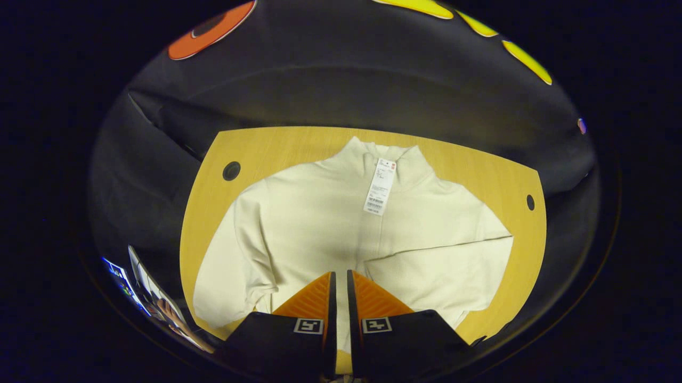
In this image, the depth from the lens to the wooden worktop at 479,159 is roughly 35.8 centimeters.
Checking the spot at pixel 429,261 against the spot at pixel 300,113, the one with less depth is the spot at pixel 429,261.
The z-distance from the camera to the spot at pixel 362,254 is 28.3 centimeters.
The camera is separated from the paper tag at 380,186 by 32.2 centimeters.
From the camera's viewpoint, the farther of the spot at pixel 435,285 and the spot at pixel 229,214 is the spot at pixel 229,214.
